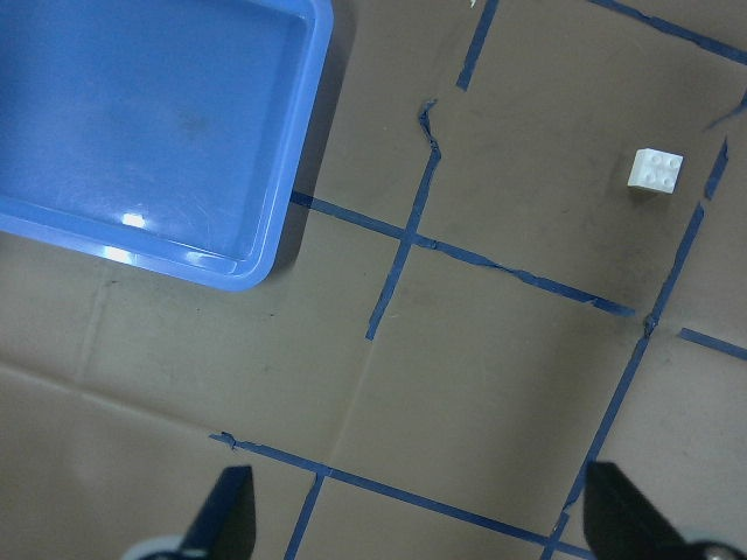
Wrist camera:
Query: From the tips of the fingers, how far forward along the approach axis is the block at pixel (655,172)? No need to be exact. Say it as you would aloud.
Result: Thirty-one centimetres.
Query: Lateral offset, tool tip to the block at pixel (655,172)? No need to be exact. Say it as you would aloud.
Result: Right by twenty-two centimetres.
Query: In the gripper's own coordinates, how far up or down is the block at pixel (655,172) from its approach axis? No need to be exact. Say it as you would aloud.
Result: Up by eleven centimetres.
